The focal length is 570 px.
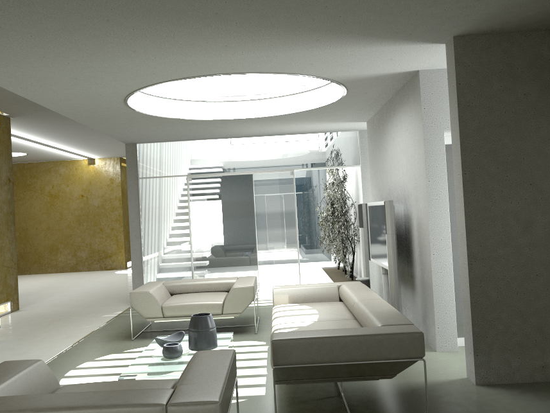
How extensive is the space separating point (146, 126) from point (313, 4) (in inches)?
185

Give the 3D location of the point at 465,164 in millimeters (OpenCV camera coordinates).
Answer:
(1476, -324, 4434)

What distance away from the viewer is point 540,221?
443cm

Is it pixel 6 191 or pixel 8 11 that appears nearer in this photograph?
pixel 8 11

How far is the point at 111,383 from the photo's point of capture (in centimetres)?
346

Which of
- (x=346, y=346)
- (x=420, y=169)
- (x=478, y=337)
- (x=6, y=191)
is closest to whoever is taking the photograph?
(x=346, y=346)

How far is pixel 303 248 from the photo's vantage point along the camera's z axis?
1556 centimetres

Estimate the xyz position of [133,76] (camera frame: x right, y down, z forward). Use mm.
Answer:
(-1264, -1167, 5060)

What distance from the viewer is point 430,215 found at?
547 centimetres

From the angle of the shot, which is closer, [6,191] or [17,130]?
[6,191]

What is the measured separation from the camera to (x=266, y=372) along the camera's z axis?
505cm

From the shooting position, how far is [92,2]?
3312 millimetres

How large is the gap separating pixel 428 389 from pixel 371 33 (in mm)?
2722

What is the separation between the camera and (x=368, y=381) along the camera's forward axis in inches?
183

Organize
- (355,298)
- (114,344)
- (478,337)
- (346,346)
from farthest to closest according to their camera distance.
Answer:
(114,344) → (355,298) → (478,337) → (346,346)

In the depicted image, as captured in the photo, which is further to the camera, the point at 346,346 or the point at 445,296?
the point at 445,296

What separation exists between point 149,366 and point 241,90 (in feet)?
12.4

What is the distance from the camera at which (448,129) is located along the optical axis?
18.0 ft

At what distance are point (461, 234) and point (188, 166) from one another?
5.79 metres

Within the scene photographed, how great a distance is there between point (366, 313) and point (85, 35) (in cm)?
294

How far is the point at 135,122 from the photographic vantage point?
24.4ft

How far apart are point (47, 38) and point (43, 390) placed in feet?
7.61

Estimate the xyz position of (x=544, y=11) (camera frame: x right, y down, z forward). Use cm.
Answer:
(188, -136, 399)
